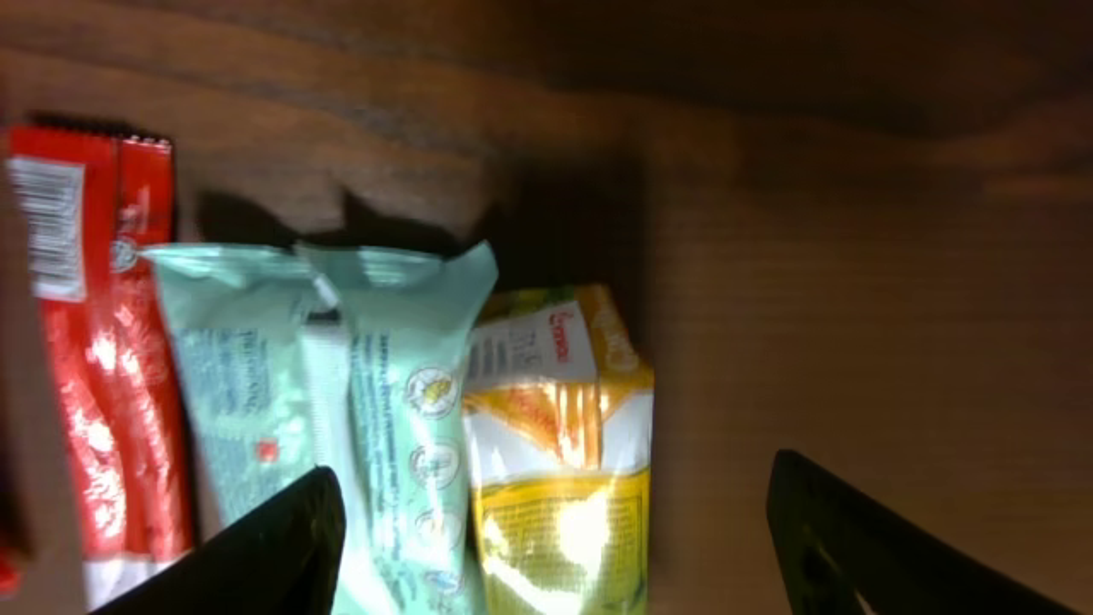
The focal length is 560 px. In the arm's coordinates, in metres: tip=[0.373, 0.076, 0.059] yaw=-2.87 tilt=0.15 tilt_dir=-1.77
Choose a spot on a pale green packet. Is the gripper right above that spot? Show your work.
Pale green packet: at (412, 298)
Spot straight below the gripper: (535, 459)
Gap right in the image ~ -0.027 m
Gap up in the image ~ 0.024 m
Image right, in the arm's axes = (cos(yaw), sin(yaw)) = (cos(-2.87), sin(-2.87)) = (-0.963, -0.268)
Image up, in the arm's axes = (-sin(yaw), cos(yaw)) = (0.268, -0.963)
Move = gap right * image right + gap up * image up = -0.027 * (-0.963, -0.268) + 0.024 * (0.268, -0.963) = (0.032, -0.016) m
Target = tip + move = (0.373, 0.076) + (0.032, -0.016) = (0.405, 0.060) m
Distance to move = sqrt(0.032**2 + (-0.016)**2) = 0.036 m
Lined up (within 0.02 m)? 0.036 >= 0.02, so no
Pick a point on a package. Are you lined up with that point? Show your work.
Package: at (559, 378)
Spot straight below the gripper: (535, 459)
Gap right in the image ~ 0.004 m
Gap up in the image ~ 0.018 m
Image right, in the arm's axes = (cos(yaw), sin(yaw)) = (cos(-2.87), sin(-2.87)) = (-0.963, -0.268)
Image up, in the arm's axes = (-sin(yaw), cos(yaw)) = (0.268, -0.963)
Move = gap right * image right + gap up * image up = 0.004 * (-0.963, -0.268) + 0.018 * (0.268, -0.963) = (0.001, -0.018) m
Target = tip + move = (0.373, 0.076) + (0.001, -0.018) = (0.374, 0.058) m
Distance to move = sqrt(0.001**2 + (-0.018)**2) = 0.018 m
Lined up (within 0.02 m)? 0.018 < 0.02, so yes
